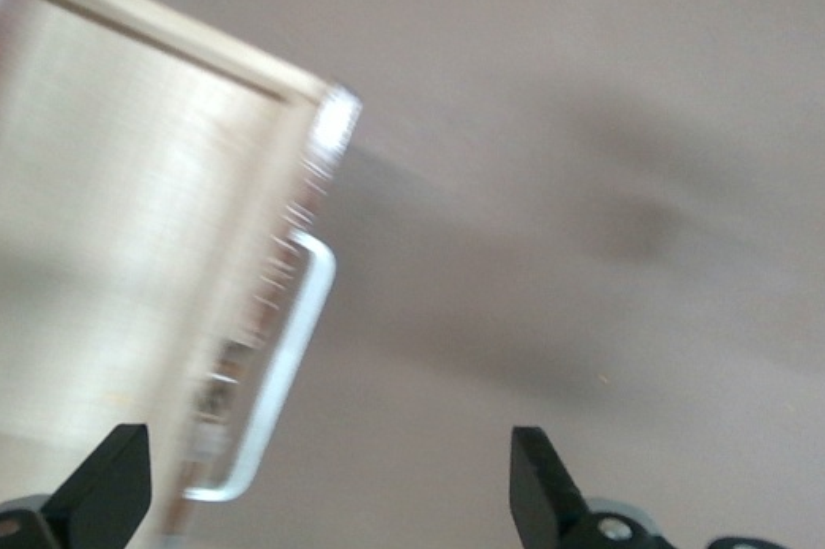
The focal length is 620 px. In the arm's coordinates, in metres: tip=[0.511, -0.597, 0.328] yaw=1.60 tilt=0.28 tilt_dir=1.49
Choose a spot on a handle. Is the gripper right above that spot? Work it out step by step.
Handle: at (320, 261)
Spot straight below the gripper: (260, 308)
Offset right in the image ≈ 0.066 m
Offset up in the image ≈ -0.005 m (measured parallel to the ground, though from here the point appears above the landing spot)
Image right, in the arm's axes = (cos(yaw), sin(yaw)) = (cos(1.60), sin(1.60)) = (-0.029, 1.000)
Image up, in the arm's axes = (-sin(yaw), cos(yaw)) = (-1.000, -0.029)
Move = offset right · image right + offset up · image up = 0.066 · (-0.029, 1.000) + (-0.005) · (-1.000, -0.029) = (0.003, 0.066) m
Target = tip + move = (0.511, -0.597) + (0.003, 0.066) = (0.514, -0.531) m
Length of the move = √(0.003² + 0.066²) = 0.066 m
Lined up (within 0.02 m)? 0.066 ≥ 0.02, so no
